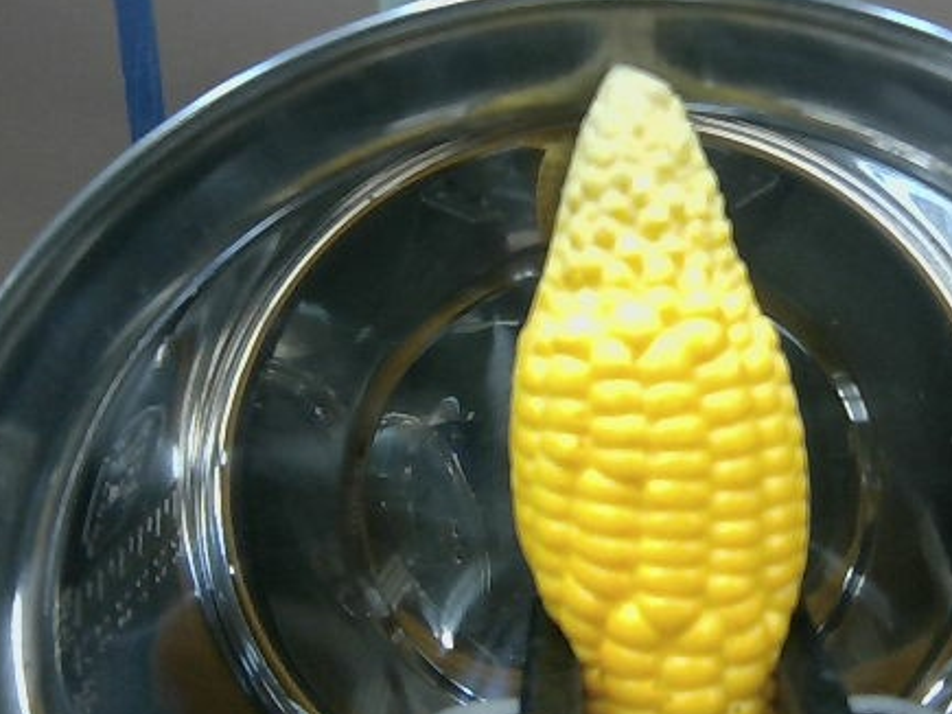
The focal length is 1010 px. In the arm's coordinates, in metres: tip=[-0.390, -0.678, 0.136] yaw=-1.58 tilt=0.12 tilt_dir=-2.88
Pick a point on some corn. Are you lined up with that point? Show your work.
Corn: pixel (659, 474)
Where the gripper would land: (664, 656)
Error right in the picture ≈ -0.003 m
Error up in the picture ≈ 0.042 m
Picture right, in the arm's axes = (cos(yaw), sin(yaw)) = (cos(-1.58), sin(-1.58)) = (-0.009, -1.000)
Picture up, in the arm's axes = (-sin(yaw), cos(yaw)) = (1.000, -0.009)
Move = error right * picture right + error up * picture up = -0.003 * (-0.009, -1.000) + 0.042 * (1.000, -0.009) = (0.042, 0.003) m
New position = tip + move = (-0.390, -0.678) + (0.042, 0.003) = (-0.348, -0.675) m
Length of the move = sqrt(0.042^2 + 0.003^2) = 0.042 m
Lined up (within 0.02 m)? 0.042 >= 0.02, so no
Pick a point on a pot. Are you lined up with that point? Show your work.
Pot: pixel (209, 542)
Where the gripper would land: (664, 656)
Error right in the picture ≈ -0.094 m
Error up in the picture ≈ -0.011 m, after correcting for the viewing angle (in raw pixels, the point is above the landing spot)
Picture right, in the arm's axes = (cos(yaw), sin(yaw)) = (cos(-1.58), sin(-1.58)) = (-0.009, -1.000)
Picture up, in the arm's axes = (-sin(yaw), cos(yaw)) = (1.000, -0.009)
Move = error right * picture right + error up * picture up = -0.094 * (-0.009, -1.000) + (-0.011) * (1.000, -0.009) = (-0.010, 0.094) m
New position = tip + move = (-0.390, -0.678) + (-0.010, 0.094) = (-0.400, -0.584) m
Length of the move = sqrt((-0.010)^2 + 0.094^2) = 0.095 m
Lined up (within 0.02 m)? 0.095 >= 0.02, so no
